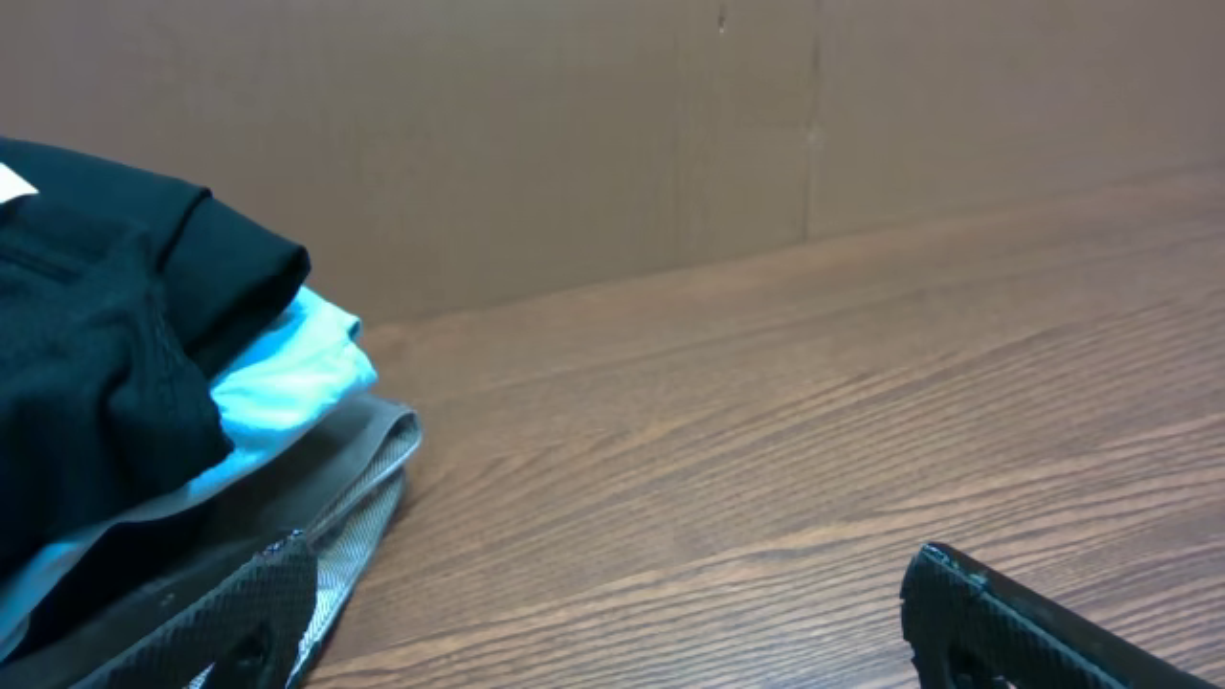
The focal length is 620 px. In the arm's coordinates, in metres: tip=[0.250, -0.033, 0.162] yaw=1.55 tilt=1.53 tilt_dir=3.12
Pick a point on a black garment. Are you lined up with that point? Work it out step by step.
Black garment: at (108, 412)
Spot straight below the gripper: below the image
Gap right in the image ≈ -0.141 m
Gap up in the image ≈ 0.072 m
Image right, in the arm's axes = (cos(yaw), sin(yaw)) = (cos(1.55), sin(1.55)) = (0.021, 1.000)
Image up, in the arm's axes = (-sin(yaw), cos(yaw)) = (-1.000, 0.021)
Move = gap right × image right + gap up × image up = -0.141 × (0.021, 1.000) + 0.072 × (-1.000, 0.021) = (-0.075, -0.139) m
New position = tip + move = (0.250, -0.033) + (-0.075, -0.139) = (0.175, -0.172) m
Distance to move = √((-0.075)² + (-0.139)²) = 0.158 m
Lined up (within 0.02 m)? 0.158 ≥ 0.02, so no
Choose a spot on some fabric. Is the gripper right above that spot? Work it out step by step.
Fabric: at (299, 372)
Spot straight below the gripper: below the image
Gap right in the image ≈ -0.139 m
Gap up in the image ≈ 0.159 m
Image right, in the arm's axes = (cos(yaw), sin(yaw)) = (cos(1.55), sin(1.55)) = (0.021, 1.000)
Image up, in the arm's axes = (-sin(yaw), cos(yaw)) = (-1.000, 0.021)
Move = gap right × image right + gap up × image up = -0.139 × (0.021, 1.000) + 0.159 × (-1.000, 0.021) = (-0.162, -0.136) m
New position = tip + move = (0.250, -0.033) + (-0.162, -0.136) = (0.088, -0.169) m
Distance to move = √((-0.162)² + (-0.136)²) = 0.212 m
Lined up (within 0.02 m)? 0.212 ≥ 0.02, so no
